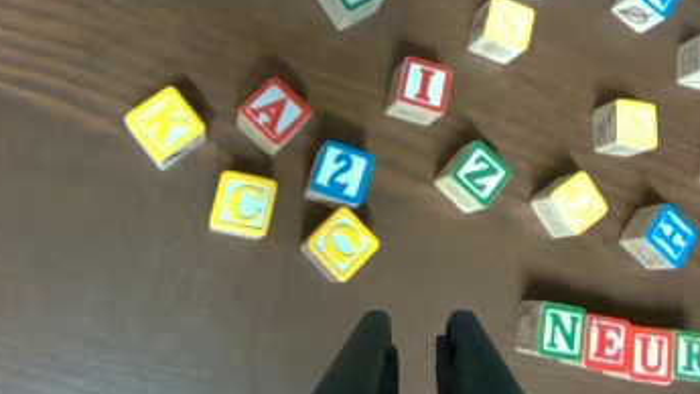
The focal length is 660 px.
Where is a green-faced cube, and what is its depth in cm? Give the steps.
Position in the image: (473, 177)
Endpoints: (452, 200), (495, 157)
Apparent span = sqrt((495 - 452)^2 + (200 - 157)^2) = 61 px
Physical span ≈ 3.6 cm
Depth = focal length * physical span / apparent span = 660 * 3.6 / 61 = 39.0 cm
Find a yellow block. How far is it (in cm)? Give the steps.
Position in the image: (248, 193)
Endpoints: (237, 234), (249, 175)
Apparent span = sqrt((249 - 237)^2 + (234 - 175)^2) = 60 px
Physical span ≈ 3.1 cm
Depth = focal length * physical span / apparent span = 660 * 3.1 / 60 = 34.1 cm
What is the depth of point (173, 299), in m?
0.352
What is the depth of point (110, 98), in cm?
36.7
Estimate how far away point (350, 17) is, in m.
0.401
